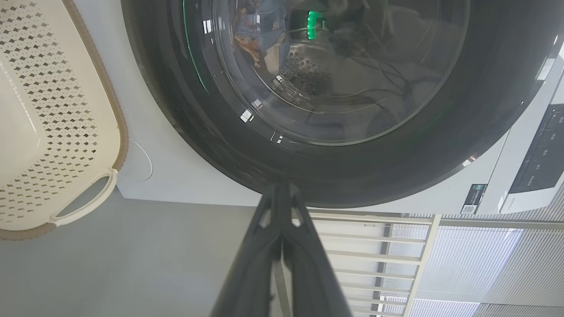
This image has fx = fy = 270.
depth at the spot at pixel (282,162)	0.371m.
nearer item, the spot at pixel (357,186) vs the spot at pixel (156,192)	The spot at pixel (357,186).
point-to-point distance the spot at pixel (400,152)–the spot at pixel (156,192)	0.436m.
distance camera to the spot at pixel (131,312)	0.595m.
the spot at pixel (58,23) distance from lens	0.316m.
distance from the spot at pixel (446,106) to the spot at pixel (58,23)	0.485m.
